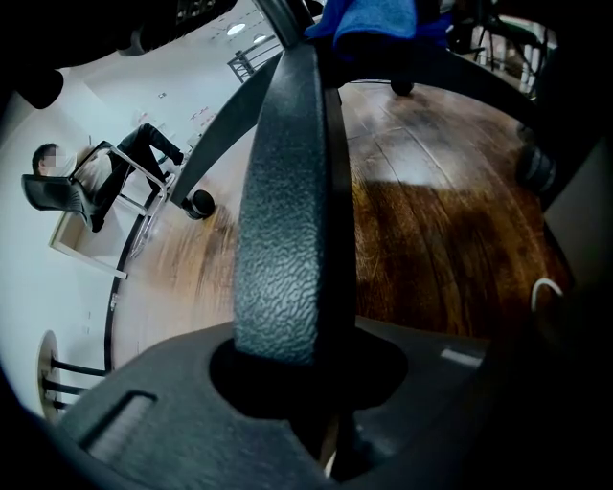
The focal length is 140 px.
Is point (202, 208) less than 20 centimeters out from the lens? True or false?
false
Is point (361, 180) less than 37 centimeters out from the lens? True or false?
true
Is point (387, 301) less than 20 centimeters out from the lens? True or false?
true
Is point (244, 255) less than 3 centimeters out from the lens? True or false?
false
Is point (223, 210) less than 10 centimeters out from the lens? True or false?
false
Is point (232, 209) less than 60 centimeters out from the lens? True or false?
true
